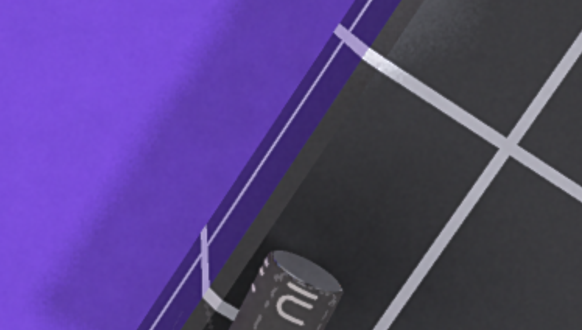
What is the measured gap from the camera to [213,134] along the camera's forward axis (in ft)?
2.960

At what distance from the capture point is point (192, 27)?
87.5 cm

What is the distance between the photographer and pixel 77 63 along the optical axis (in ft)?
2.863

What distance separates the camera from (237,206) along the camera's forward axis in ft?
0.469

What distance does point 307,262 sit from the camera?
0.418 feet
